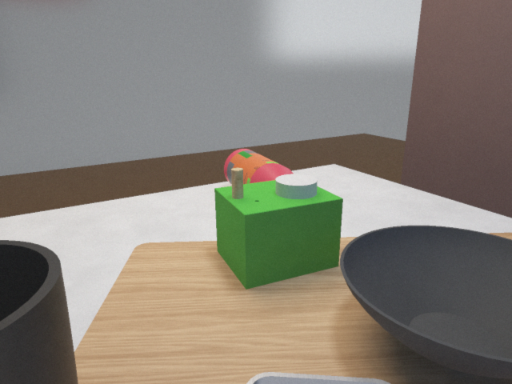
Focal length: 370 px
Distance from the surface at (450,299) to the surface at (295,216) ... 14 centimeters
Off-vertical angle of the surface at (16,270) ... 1 degree
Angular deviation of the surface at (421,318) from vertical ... 88 degrees
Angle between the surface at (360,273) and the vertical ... 41 degrees
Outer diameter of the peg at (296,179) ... 4 centimeters
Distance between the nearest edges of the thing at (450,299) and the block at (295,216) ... 4 centimeters
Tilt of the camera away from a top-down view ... 72 degrees
